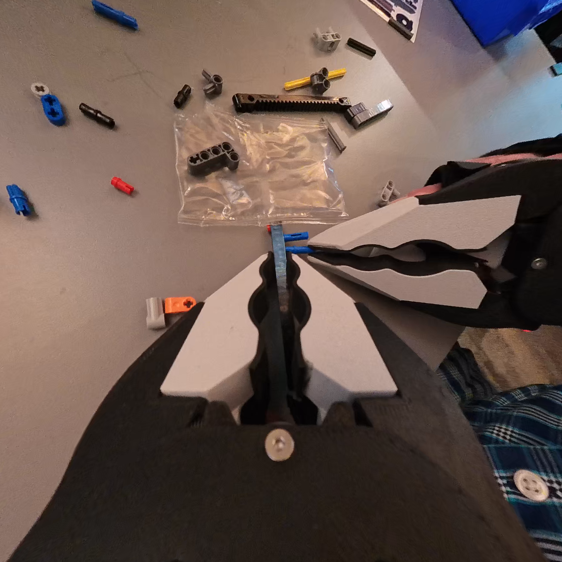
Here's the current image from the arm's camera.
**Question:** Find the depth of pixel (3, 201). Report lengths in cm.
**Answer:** 11.4

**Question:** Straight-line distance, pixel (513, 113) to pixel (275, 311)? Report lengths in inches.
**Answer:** 17.0

